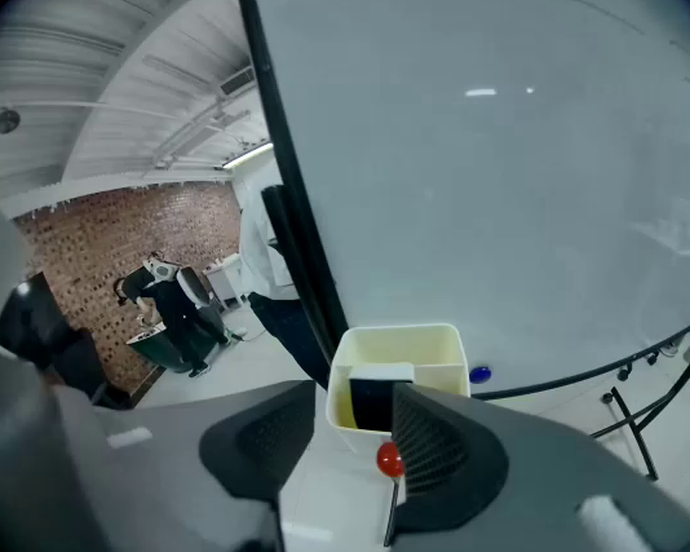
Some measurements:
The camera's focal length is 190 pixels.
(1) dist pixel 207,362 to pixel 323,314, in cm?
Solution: ~244.0 cm
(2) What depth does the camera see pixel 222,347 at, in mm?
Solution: ~2096 mm
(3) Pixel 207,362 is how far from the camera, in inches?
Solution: ~72.3 in
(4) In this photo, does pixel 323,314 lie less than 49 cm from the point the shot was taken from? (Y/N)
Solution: Y
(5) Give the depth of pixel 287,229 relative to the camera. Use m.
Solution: ~0.165 m
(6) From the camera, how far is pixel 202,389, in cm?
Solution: ~147.9 cm
